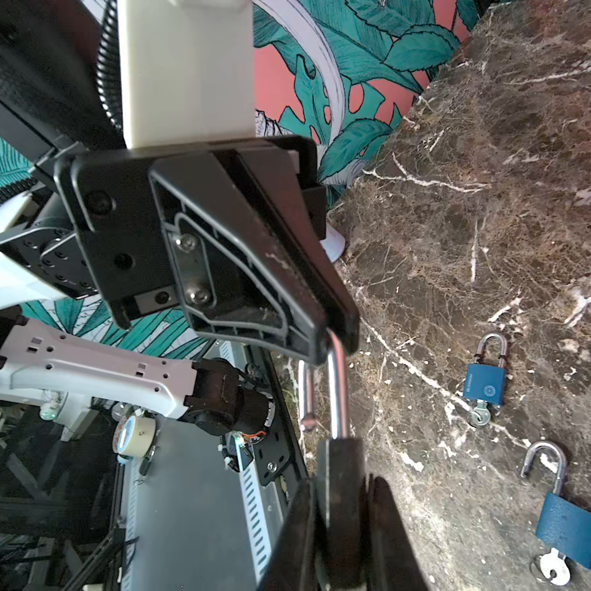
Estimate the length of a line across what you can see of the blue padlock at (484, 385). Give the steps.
Real size ~ 9.4 cm
Endpoints: (478, 427), (492, 333)
Size in pixels = sqrt((492 - 478)**2 + (427 - 333)**2) = 95 px
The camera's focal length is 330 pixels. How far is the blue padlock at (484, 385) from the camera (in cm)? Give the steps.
Depth = focal length * real size / size in pixels = 330 * 9.4 / 95 = 32.7 cm
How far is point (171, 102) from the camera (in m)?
0.119
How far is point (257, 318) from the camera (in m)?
0.114
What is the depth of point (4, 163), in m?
0.508
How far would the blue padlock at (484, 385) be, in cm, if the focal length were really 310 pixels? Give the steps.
Depth = focal length * real size / size in pixels = 310 * 9.4 / 95 = 30.7 cm
